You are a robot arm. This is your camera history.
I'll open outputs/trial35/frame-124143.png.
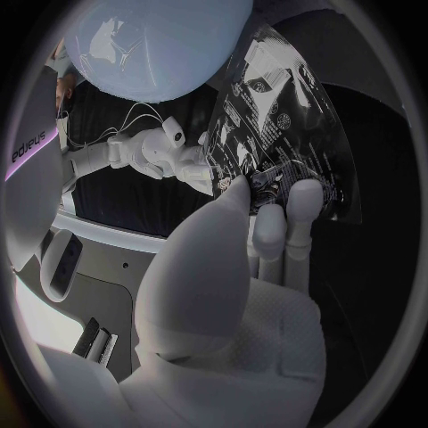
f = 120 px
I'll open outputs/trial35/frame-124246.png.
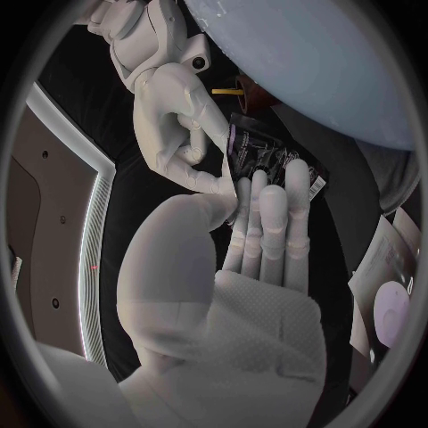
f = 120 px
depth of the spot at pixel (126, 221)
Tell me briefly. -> 0.82 m.
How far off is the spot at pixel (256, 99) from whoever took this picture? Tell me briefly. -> 0.23 m.
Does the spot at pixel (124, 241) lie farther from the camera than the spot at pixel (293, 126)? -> yes
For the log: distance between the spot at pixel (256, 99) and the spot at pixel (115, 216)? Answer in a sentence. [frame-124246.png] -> They're about 1.25 m apart.
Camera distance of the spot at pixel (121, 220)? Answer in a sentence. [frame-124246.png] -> The camera is 0.85 m from the spot at pixel (121, 220).
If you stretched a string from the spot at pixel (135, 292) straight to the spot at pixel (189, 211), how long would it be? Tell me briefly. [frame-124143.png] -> Roughly 1.06 m in a straight line.
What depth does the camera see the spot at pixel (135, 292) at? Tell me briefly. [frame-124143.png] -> Somewhere near 1.18 m.
